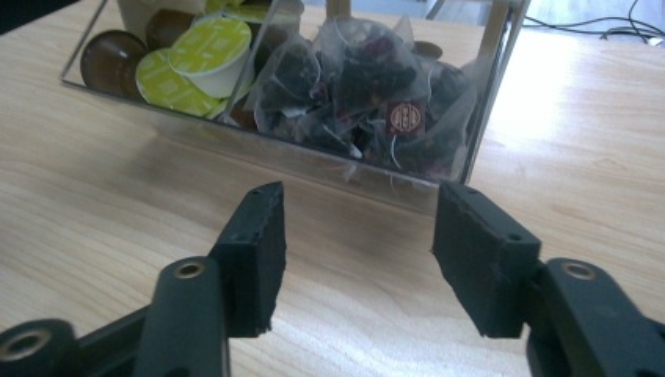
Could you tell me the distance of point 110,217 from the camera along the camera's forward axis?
0.803ft

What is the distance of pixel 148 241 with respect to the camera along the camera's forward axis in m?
0.229

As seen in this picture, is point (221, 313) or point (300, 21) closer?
point (221, 313)

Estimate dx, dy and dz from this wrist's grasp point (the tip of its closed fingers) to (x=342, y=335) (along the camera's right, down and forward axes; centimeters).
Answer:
(-0.3, 7.3, 7.1)

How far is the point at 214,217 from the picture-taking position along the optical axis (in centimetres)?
24.0

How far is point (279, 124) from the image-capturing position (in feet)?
0.676

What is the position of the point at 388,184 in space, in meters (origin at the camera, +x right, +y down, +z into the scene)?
(0.035, -0.002, 0.210)

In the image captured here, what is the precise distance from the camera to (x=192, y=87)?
0.748 feet

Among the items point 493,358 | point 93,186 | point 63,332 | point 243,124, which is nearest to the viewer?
point 63,332

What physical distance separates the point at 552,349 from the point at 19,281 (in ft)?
0.929

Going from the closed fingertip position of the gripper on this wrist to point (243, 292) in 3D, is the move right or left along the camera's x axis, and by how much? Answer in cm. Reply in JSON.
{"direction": "left", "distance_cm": 2.8}

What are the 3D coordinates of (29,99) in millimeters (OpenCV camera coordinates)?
(-319, -93, 356)

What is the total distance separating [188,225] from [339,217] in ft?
0.343

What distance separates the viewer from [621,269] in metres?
0.199

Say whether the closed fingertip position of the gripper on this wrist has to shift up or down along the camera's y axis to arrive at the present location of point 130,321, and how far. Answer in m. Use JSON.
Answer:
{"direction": "down", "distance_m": 0.019}

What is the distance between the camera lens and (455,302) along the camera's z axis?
19.1 centimetres

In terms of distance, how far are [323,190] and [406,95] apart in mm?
98

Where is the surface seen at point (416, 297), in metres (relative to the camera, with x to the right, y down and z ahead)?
(0.048, 0.063, 0.195)

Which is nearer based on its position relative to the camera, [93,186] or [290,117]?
[290,117]

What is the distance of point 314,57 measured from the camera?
20.3 centimetres

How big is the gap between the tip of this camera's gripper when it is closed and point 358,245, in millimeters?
111

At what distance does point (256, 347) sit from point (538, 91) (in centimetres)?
32.0

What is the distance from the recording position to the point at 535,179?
246mm

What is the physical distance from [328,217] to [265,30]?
0.407 feet

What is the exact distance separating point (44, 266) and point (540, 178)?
13.58 inches

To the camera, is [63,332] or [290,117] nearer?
[63,332]

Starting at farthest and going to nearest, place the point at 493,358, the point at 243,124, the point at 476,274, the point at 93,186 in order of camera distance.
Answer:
the point at 93,186 → the point at 243,124 → the point at 493,358 → the point at 476,274
